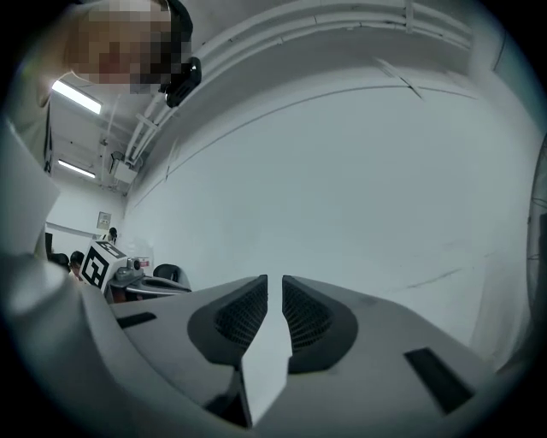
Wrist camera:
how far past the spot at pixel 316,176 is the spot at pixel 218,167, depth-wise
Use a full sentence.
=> Relative to the camera, the spot at pixel 218,167 is deeper than the spot at pixel 316,176 by 29.9 cm.
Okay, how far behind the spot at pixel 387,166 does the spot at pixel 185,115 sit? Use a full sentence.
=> The extra depth of the spot at pixel 185,115 over the spot at pixel 387,166 is 116.2 cm.
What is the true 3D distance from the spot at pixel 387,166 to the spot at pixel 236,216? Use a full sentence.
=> The actual distance between the spot at pixel 387,166 and the spot at pixel 236,216 is close to 77.8 cm.
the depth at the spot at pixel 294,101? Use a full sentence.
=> The spot at pixel 294,101 has a depth from the camera of 71.8 cm.
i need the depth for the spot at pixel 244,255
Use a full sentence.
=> From the look of it, the spot at pixel 244,255 is 62.8 cm from the camera.
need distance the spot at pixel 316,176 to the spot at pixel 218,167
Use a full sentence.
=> Going straight from the spot at pixel 316,176 to the spot at pixel 218,167 covers 69.2 cm.
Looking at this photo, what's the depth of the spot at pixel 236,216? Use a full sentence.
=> The camera sees the spot at pixel 236,216 at a depth of 69.7 cm.
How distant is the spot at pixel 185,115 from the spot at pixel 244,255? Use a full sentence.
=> distance from the spot at pixel 244,255 to the spot at pixel 185,115 is roughly 255.0 cm
